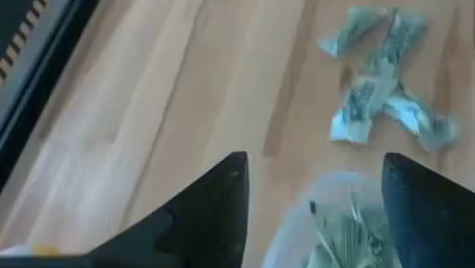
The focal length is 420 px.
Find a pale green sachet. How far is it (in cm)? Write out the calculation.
Location: (366, 17)
Endpoints: (324, 50), (374, 8)
Size in the image = sqrt((374 - 324)^2 + (50 - 8)^2) = 65 px
Actual size ≈ 5.1 cm
Distance from the camera = focal length * actual size / size in the image = 420 * 5.1 / 65 = 33.0 cm
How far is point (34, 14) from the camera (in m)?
1.910
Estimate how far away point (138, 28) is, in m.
0.394
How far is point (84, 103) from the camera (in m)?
0.372
